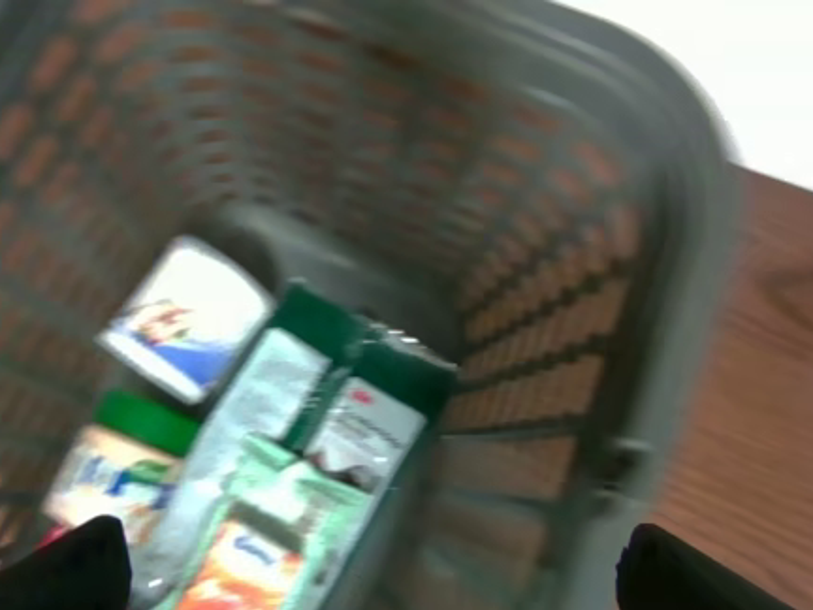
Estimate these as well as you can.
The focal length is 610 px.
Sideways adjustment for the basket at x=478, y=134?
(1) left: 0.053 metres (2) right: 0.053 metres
2
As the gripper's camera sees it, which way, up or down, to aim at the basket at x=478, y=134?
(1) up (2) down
1
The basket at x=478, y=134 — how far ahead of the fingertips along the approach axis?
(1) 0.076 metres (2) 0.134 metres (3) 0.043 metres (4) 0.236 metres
4
